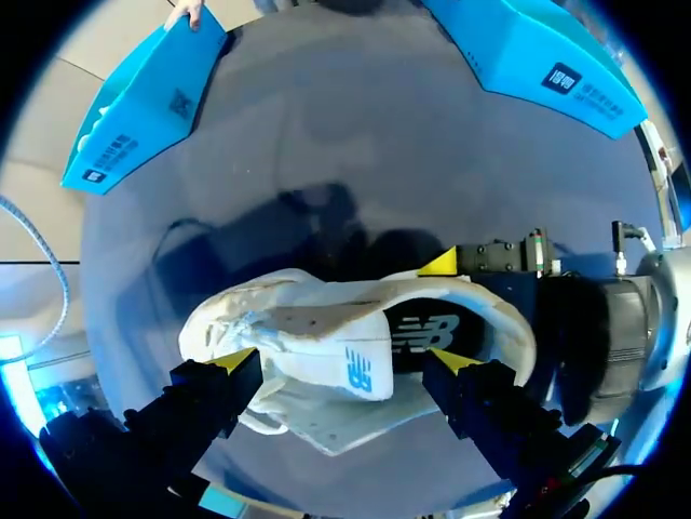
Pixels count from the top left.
[INFO] point <332, 328> distance from point <477, 128> (inches): 9.9
[INFO] point <265, 369> depth (from camera) (inches): 5.0
[INFO] Euclidean distance point <265, 369> to point <211, 90> (inches): 15.7
